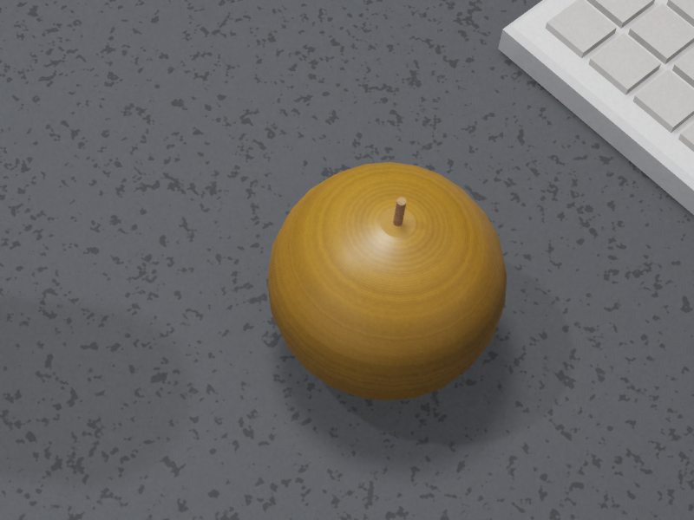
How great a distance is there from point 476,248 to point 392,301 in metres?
0.029

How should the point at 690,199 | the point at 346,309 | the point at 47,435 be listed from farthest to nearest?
the point at 690,199
the point at 47,435
the point at 346,309

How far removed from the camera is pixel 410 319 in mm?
428

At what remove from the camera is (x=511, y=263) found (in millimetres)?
501

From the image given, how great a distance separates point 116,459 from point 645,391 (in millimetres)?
153

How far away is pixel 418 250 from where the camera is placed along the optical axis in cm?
43.0

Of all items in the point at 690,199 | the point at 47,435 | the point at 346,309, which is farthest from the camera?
the point at 690,199

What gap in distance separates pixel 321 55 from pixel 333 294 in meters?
0.131

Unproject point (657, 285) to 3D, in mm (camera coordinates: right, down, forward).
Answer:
(94, 8, 501)

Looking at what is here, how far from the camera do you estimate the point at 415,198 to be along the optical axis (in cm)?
43.9

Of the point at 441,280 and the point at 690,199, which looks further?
the point at 690,199

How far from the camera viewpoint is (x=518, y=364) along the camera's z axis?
0.483 metres

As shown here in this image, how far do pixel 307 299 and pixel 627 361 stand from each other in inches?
4.25

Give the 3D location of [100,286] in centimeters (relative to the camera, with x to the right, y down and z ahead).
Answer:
(-7.3, 0.8, 48.6)

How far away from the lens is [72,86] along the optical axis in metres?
0.523

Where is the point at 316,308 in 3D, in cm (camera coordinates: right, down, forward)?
(-0.8, 1.3, 43.3)

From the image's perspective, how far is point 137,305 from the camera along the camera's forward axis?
1.588ft

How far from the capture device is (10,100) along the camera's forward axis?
0.519 m

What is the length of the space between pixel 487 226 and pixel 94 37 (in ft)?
0.526

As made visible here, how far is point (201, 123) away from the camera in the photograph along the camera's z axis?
52.0cm

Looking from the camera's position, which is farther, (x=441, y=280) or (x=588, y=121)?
(x=588, y=121)

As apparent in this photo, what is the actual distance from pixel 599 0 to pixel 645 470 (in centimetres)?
15.8

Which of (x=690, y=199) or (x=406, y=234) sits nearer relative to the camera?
(x=406, y=234)
